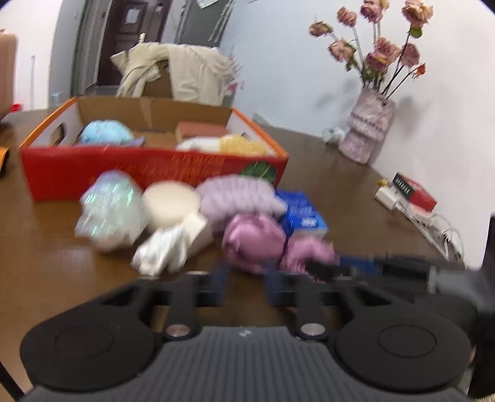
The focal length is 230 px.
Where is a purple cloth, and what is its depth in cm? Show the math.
Position in the image: (253, 239)
Opposite edges: (224, 235), (283, 250)
Size in the image = √((283 − 224)² + (250 − 235)²) = 61 px
True size ≈ 5.0 cm
Depth = focal length × true size ÷ size in the image = 230 × 5.0 ÷ 61 = 18.9 cm
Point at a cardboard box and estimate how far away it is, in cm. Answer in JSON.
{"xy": [59, 169], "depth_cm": 17.9}
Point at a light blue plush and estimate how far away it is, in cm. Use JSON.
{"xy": [100, 131], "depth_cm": 27.9}
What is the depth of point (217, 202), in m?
0.226
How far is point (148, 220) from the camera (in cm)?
19.4
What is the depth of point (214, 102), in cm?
99.8
